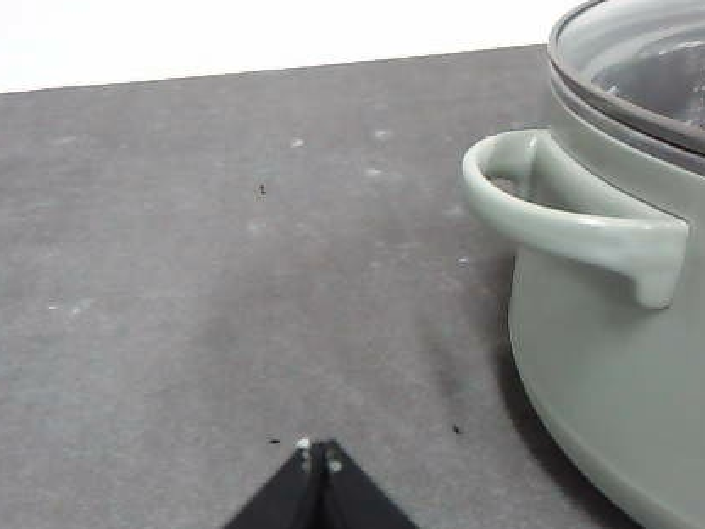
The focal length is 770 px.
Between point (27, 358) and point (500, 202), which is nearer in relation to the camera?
point (500, 202)

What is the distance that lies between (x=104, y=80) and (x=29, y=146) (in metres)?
0.154

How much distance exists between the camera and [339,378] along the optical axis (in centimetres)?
33.3

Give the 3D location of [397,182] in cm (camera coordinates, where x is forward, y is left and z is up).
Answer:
(50.7, -2.9, 5.3)

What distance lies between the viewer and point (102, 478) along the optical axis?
0.941 ft

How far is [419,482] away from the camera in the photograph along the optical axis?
11.05 inches

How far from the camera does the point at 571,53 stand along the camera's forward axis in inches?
10.54

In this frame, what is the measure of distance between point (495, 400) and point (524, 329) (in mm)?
50

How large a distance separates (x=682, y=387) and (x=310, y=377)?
0.168 metres

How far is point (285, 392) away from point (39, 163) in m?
0.336

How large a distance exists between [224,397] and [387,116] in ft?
1.141

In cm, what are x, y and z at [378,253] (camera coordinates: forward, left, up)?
(42.7, -1.4, 0.6)

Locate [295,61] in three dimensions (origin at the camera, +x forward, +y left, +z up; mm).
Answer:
(745, 54, 193)

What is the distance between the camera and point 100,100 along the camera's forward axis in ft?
2.243

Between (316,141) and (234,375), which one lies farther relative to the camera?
(316,141)

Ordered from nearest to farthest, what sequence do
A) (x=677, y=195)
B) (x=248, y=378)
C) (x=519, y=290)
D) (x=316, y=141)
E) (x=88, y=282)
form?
1. (x=677, y=195)
2. (x=519, y=290)
3. (x=248, y=378)
4. (x=88, y=282)
5. (x=316, y=141)

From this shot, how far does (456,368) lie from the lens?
337 millimetres

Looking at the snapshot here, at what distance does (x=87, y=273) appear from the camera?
0.422 m

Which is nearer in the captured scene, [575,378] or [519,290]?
[575,378]

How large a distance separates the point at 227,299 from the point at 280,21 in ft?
1.350

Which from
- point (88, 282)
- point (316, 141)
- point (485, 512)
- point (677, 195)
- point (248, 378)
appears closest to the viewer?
point (677, 195)

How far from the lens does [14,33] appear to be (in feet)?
2.286

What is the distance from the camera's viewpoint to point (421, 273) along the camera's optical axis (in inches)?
16.04
